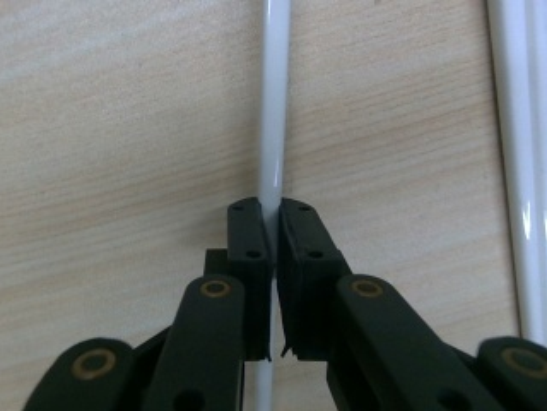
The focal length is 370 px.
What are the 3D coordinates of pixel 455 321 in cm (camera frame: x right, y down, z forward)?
(6.1, 3.9, 13.1)

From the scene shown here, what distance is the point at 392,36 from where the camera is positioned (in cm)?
10.3

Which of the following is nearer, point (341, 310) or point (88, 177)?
point (341, 310)

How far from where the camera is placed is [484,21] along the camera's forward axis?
10.5 cm

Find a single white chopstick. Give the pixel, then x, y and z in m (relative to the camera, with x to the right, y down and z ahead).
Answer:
(274, 101), at (0.000, -0.028, 0.101)

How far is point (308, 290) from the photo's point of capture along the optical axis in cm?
7.5

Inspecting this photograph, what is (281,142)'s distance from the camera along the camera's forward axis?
0.345 feet

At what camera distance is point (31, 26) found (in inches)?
3.53

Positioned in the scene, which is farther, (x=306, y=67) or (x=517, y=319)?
(x=517, y=319)

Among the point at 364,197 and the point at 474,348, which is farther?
the point at 474,348

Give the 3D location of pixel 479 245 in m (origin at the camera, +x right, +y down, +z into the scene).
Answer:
(0.065, 0.013, 0.124)

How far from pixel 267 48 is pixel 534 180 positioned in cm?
8.6

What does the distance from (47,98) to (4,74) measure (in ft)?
0.04

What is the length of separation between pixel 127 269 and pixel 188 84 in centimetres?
5.8

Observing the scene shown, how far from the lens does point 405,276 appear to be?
0.407 feet

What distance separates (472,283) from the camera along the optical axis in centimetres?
12.8

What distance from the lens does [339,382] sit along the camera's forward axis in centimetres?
7.3

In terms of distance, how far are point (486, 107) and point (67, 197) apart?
0.12m
